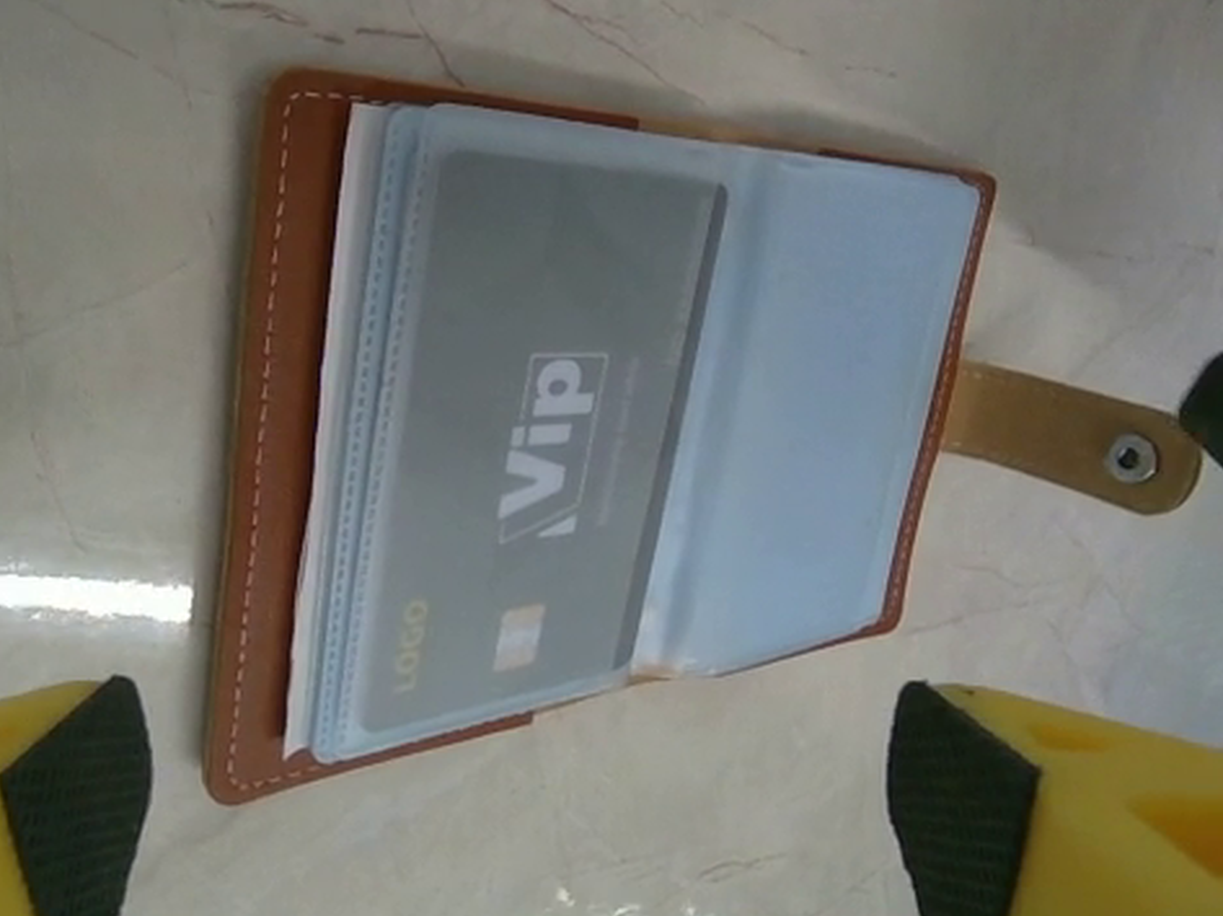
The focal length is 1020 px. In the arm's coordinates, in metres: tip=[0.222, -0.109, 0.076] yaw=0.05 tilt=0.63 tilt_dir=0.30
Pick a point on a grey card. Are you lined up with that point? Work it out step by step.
Grey card: pixel (531, 456)
Going straight down, the gripper lands at: (276, 517)
Offset right in the image ≈ 0.038 m
Offset up in the image ≈ 0.000 m
Image right, in the arm's axes = (cos(yaw), sin(yaw)) = (cos(0.05), sin(0.05)) = (0.999, 0.050)
Image up, in the arm's axes = (-sin(yaw), cos(yaw)) = (-0.050, 0.999)
Move = offset right · image right + offset up · image up = 0.038 · (0.999, 0.050) + 0.000 · (-0.050, 0.999) = (0.038, 0.002) m
Target = tip + move = (0.222, -0.109) + (0.038, 0.002) = (0.260, -0.107) m
Length of the move = √(0.038² + 0.002²) = 0.038 m
Lined up (within 0.02 m)? 0.038 ≥ 0.02, so no
